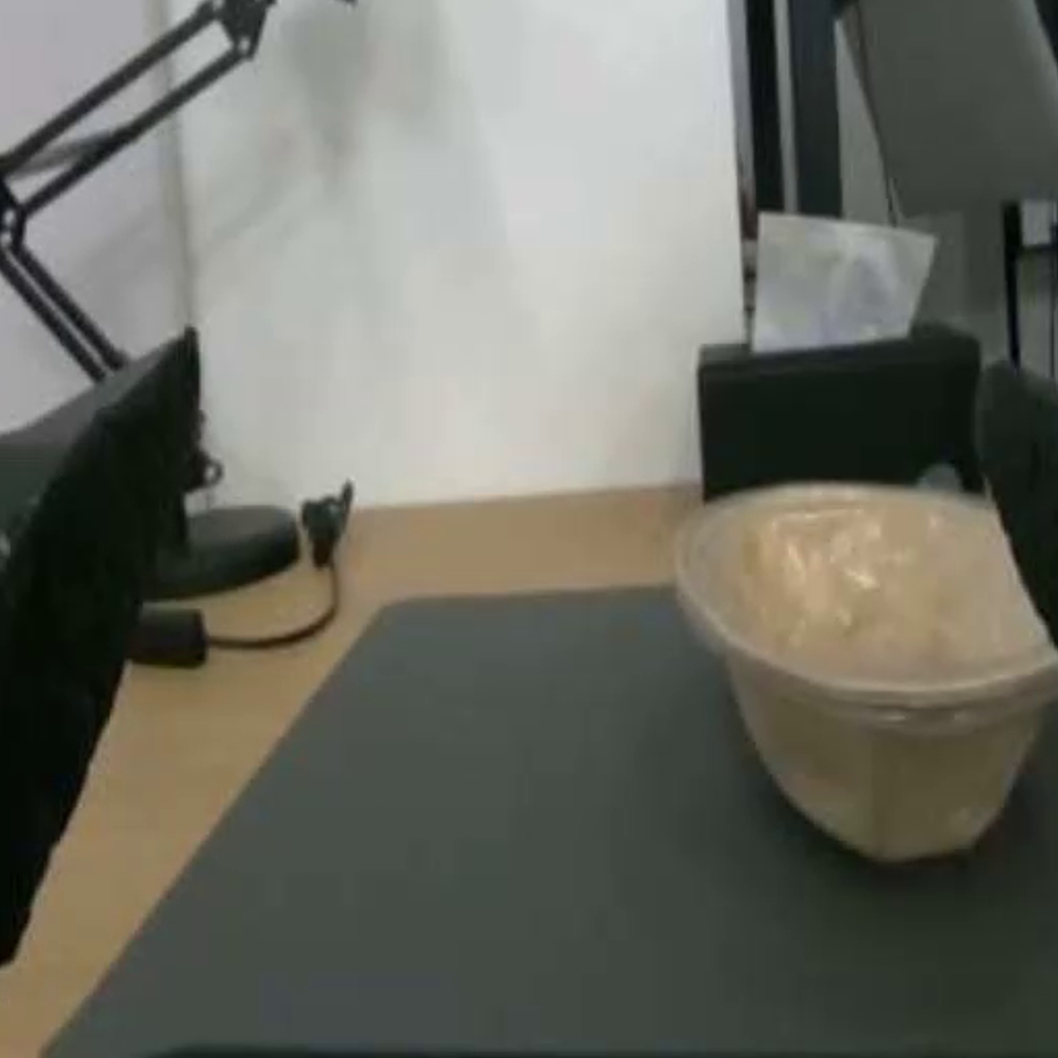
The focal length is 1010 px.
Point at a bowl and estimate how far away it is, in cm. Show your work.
Pixel: (870, 618)
Endpoints: (802, 487), (978, 839)
Apparent span = √((978 − 802)² + (839 − 487)²) = 394 px
Physical span ≈ 16.6 cm
Distance from the camera = focal length × physical span / apparent span = 1010 × 16.6 / 394 = 42.6 cm
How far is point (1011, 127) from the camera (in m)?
1.824
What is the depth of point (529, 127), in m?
0.921
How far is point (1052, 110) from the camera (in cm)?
173.5
